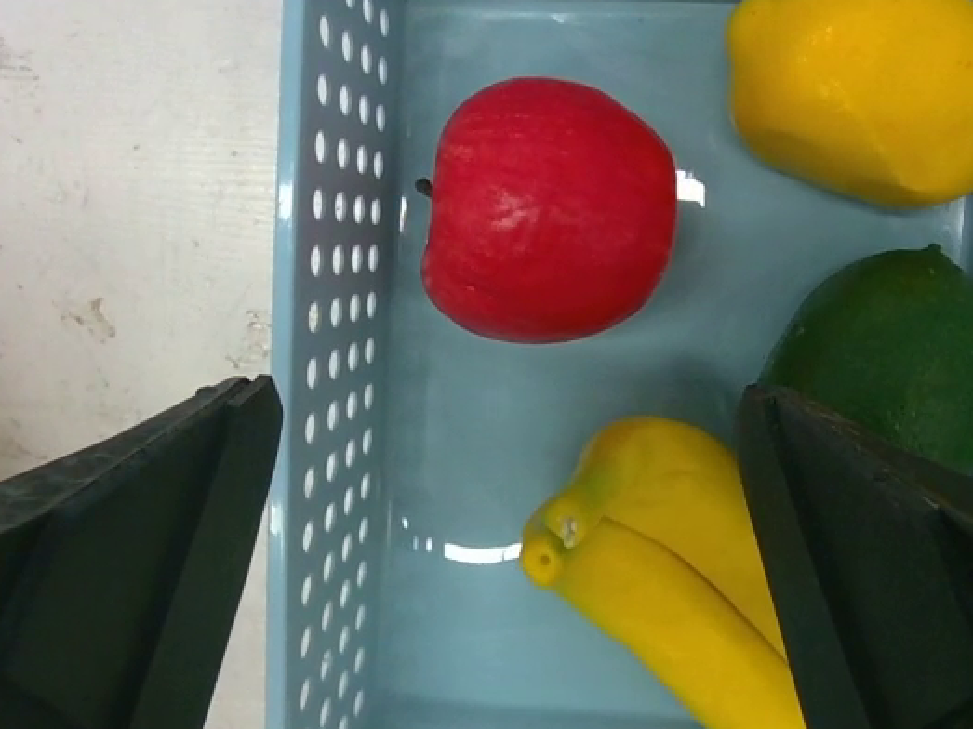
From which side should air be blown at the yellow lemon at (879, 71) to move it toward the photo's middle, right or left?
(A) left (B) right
B
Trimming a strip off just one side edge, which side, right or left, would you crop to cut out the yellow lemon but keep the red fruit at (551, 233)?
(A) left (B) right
B
